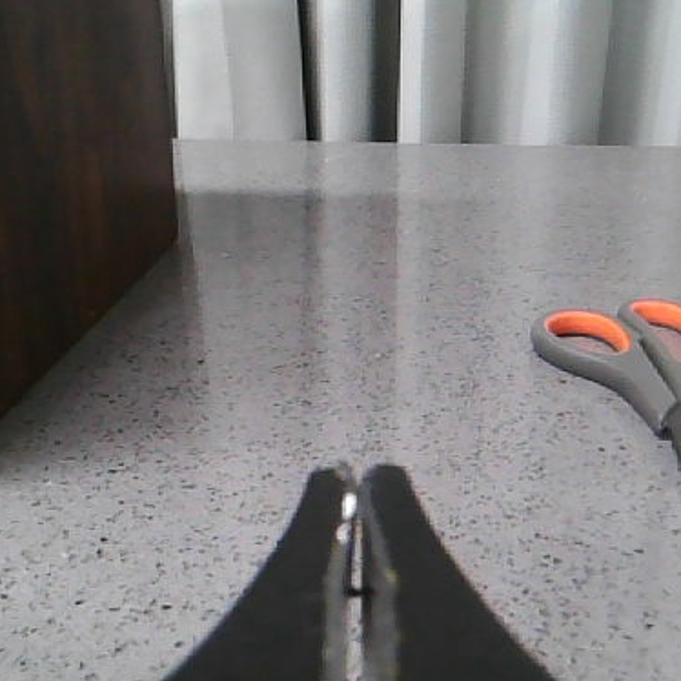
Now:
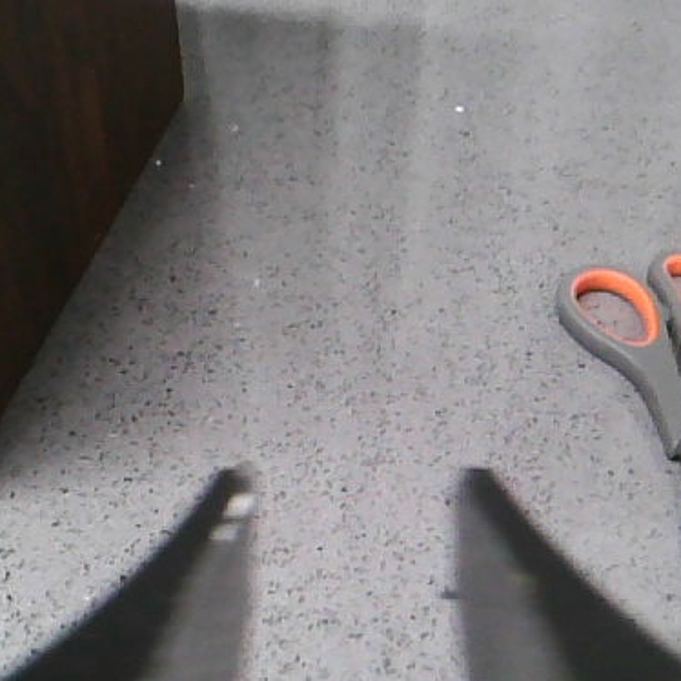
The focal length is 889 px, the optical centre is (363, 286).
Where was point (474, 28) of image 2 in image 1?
[439, 194]
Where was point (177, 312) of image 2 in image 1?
[166, 362]
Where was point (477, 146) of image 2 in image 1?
[449, 257]
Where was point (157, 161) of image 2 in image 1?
[152, 275]
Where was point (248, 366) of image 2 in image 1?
[235, 394]
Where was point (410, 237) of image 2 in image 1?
[390, 311]
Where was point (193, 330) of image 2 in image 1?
[182, 373]
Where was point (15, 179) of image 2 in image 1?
[23, 199]
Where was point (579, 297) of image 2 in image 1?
[555, 340]
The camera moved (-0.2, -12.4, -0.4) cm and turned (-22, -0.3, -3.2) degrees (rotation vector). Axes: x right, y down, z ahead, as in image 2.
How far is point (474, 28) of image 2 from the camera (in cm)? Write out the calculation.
In image 1: (439, 194)
Lens distortion: small
With the camera's turn undone = (439, 194) rotated by (22, 0.3, 3.2) degrees = (470, -179)
Shift in y = -179 - 28 = -207 px
Pixels from centre = -179 - 286 = -465 px
Depth = (focal length × move down - pixels from centre × move ahead) / shift = (889 × (-12.4) - (-465) × (-0.4)) / (-207) = (-11023.6 - 186) / (-207) = -11209.6 / (-207) = 54.2 cm
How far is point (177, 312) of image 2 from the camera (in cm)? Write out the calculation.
In image 1: (166, 362)
Lens distortion: small
With the camera's turn undone = (166, 362) rotated by (22, 0.3, 3.2) degrees = (168, 1)
Shift in y = 1 - 312 = -311 px
Pixels from centre = 1 - 286 = -285 px
Depth = (focal length × move down - pixels from centre × move ahead) / shift = (889 × (-12.4) - (-285) × (-0.4)) / (-311) = (-11023.6 - 114) / (-311) = -11137.6 / (-311) = 35.8 cm
